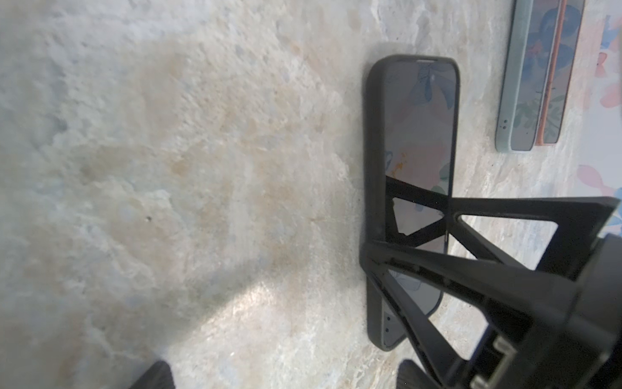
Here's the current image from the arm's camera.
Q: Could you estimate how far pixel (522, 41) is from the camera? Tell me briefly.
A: I'd say 25.2 cm.
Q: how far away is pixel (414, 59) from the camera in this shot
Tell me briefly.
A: Looks like 15.1 cm.
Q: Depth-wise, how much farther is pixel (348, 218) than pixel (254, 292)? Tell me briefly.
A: About 3.4 cm further away.
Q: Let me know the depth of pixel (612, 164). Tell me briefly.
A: Approximately 55.4 cm.
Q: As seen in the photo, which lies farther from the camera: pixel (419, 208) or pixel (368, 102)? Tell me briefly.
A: It's pixel (419, 208).
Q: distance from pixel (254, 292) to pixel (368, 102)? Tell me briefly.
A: I'd say 9.7 cm.
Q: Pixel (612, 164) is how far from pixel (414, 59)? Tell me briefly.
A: Looks like 61.7 cm.
